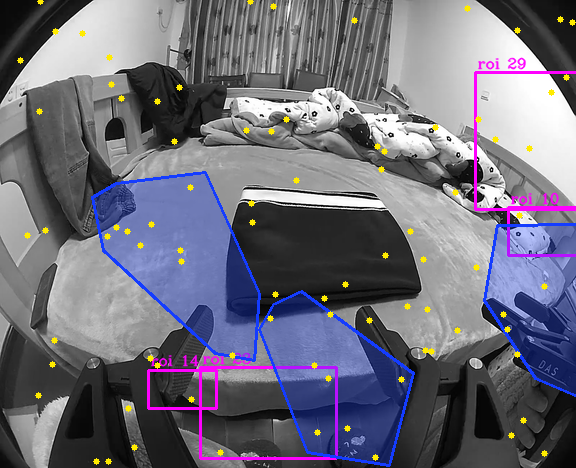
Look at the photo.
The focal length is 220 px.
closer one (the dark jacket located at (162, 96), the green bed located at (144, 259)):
green bed
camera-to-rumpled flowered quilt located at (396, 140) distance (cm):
77.1
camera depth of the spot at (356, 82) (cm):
220.8
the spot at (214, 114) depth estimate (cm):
98.3
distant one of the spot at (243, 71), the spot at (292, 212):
spot at (243, 71)
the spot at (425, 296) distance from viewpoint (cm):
34.7
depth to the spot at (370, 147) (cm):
87.7
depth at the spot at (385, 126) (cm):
82.3
